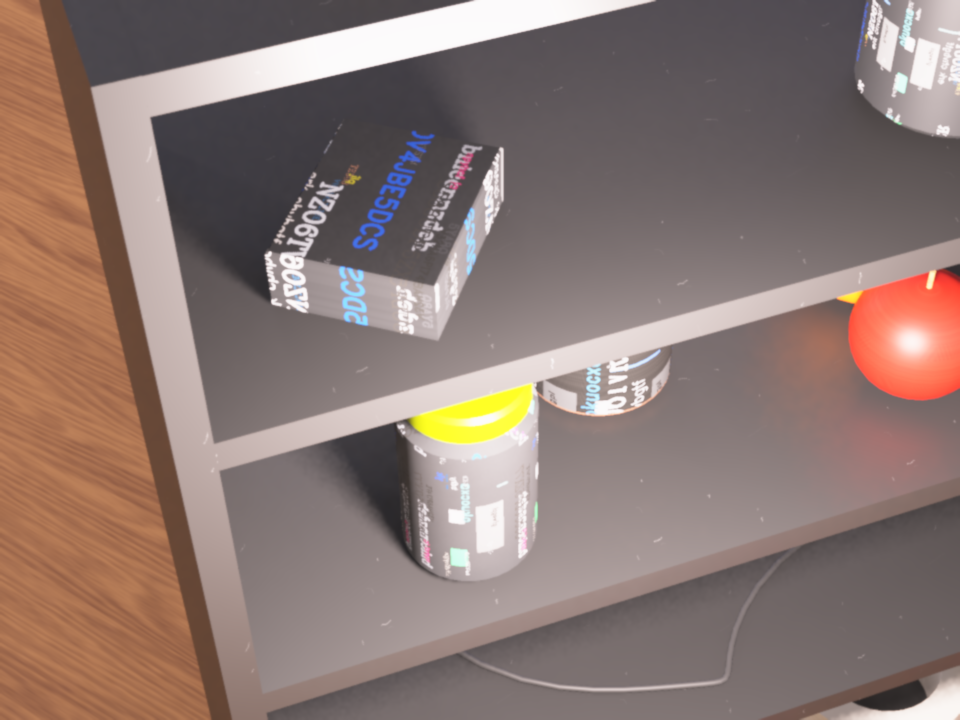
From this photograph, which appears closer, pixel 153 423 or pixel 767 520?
pixel 153 423

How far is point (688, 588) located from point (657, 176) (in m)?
0.33

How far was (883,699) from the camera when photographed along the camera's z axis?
110.4cm

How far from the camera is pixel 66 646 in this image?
1.16 m

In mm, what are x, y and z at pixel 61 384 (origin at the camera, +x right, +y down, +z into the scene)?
(-320, 19, 1324)

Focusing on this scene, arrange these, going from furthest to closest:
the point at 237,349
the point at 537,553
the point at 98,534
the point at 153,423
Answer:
the point at 98,534, the point at 537,553, the point at 153,423, the point at 237,349

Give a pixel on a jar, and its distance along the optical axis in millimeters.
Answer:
[470, 484], 718 millimeters

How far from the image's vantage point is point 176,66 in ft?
1.65

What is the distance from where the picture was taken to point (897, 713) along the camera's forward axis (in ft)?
3.42

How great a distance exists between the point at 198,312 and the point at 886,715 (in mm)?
566

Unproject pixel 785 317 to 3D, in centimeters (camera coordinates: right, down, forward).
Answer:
(15.6, -2.2, 88.4)

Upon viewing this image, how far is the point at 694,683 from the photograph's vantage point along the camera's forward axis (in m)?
0.92

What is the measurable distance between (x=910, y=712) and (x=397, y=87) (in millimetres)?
527

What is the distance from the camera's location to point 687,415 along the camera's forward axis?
33.05 inches

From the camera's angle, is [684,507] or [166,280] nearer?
[166,280]

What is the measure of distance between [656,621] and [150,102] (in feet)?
1.75

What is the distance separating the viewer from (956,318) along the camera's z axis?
2.637 ft

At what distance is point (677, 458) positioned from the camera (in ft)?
2.69
